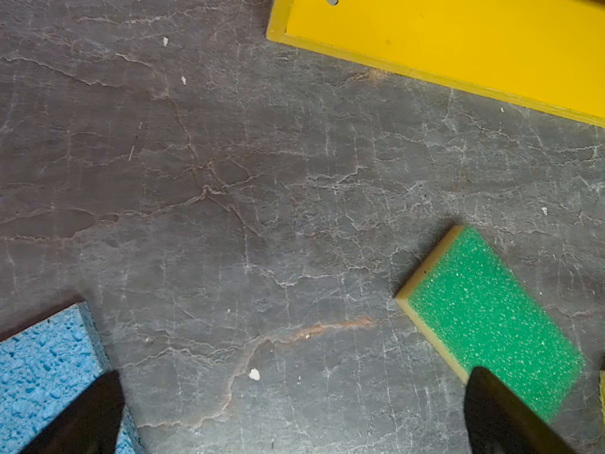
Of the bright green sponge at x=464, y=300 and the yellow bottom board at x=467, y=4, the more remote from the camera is the yellow bottom board.
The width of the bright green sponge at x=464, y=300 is 7.1 cm.
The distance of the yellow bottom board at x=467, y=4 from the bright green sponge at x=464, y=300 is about 21.5 cm.
